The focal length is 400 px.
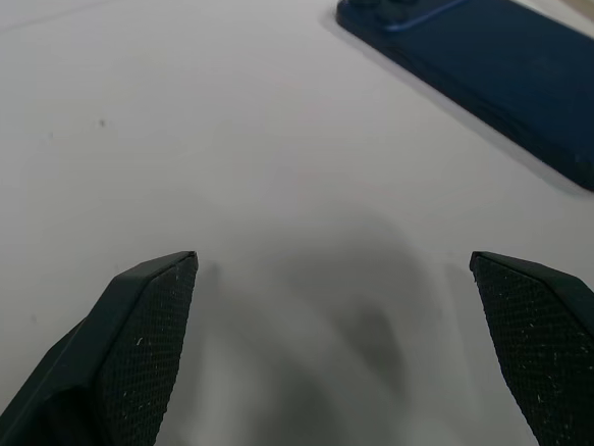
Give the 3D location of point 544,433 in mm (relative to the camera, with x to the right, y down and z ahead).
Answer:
(44, 38, 70)

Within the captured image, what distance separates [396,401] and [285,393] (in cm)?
2.9

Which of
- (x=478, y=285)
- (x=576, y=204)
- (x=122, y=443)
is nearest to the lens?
(x=122, y=443)

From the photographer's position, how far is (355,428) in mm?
99

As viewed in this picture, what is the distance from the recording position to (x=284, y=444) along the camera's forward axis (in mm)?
97

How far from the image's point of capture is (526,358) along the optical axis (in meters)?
0.077

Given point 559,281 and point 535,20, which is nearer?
point 559,281

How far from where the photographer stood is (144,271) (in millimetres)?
79

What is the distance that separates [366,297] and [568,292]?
5.7cm

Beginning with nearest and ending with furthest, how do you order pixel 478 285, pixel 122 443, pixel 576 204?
1. pixel 122 443
2. pixel 478 285
3. pixel 576 204

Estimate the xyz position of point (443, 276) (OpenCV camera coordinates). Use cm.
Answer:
(4.5, 1.6, 12.3)

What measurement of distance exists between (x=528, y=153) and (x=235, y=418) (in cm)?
14.9

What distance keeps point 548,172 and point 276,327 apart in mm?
123

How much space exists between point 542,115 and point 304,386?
0.460 ft

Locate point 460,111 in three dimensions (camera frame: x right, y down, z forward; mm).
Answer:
(73, -50, 179)

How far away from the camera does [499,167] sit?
159 millimetres

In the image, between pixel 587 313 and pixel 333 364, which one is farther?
pixel 333 364

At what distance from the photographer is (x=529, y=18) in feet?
0.663

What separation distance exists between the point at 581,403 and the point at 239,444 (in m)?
0.073

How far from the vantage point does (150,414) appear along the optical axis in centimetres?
6.9

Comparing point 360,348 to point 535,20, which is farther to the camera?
point 535,20

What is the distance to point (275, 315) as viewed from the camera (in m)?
0.116

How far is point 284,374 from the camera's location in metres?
0.107
